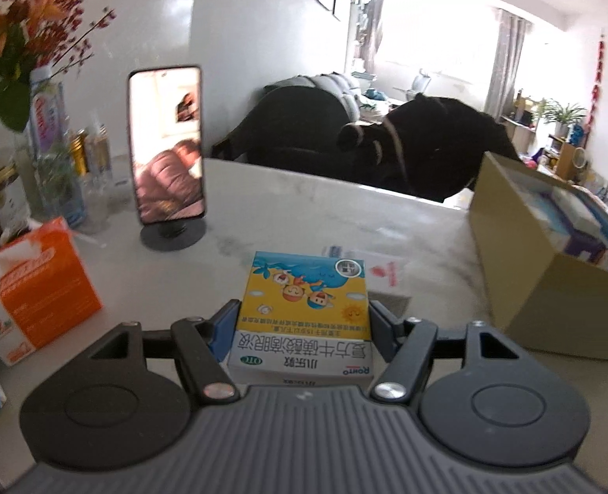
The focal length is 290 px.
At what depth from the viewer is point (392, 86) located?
12.417 feet

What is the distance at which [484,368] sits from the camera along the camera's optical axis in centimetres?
6.2

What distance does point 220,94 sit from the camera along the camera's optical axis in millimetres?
879

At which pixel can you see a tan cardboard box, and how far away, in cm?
(537, 301), 18.6 cm

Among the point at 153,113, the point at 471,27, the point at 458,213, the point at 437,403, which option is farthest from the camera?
the point at 471,27

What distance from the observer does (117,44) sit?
40.5cm

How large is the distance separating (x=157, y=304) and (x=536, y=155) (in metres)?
3.871

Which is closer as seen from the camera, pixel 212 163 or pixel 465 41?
pixel 212 163

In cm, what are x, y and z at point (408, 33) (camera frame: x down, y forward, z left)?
(-316.2, 326.8, -156.1)

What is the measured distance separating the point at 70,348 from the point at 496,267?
432 mm

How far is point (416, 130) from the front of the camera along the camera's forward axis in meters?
0.829

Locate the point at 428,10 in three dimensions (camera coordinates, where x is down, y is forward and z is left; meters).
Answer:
(-3.473, 2.940, -1.841)

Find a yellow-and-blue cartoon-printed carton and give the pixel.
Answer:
(308, 305)

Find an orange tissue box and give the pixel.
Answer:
(44, 285)

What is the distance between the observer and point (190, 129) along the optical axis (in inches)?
9.99

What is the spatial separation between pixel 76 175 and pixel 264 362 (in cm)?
37.2

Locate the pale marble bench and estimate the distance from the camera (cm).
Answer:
(287, 215), 38.2 cm

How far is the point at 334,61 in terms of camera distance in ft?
8.403

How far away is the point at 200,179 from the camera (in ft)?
0.919

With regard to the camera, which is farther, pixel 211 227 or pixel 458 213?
pixel 458 213

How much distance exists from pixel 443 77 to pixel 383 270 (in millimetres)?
4601

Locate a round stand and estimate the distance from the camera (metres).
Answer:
(173,239), 0.318 metres
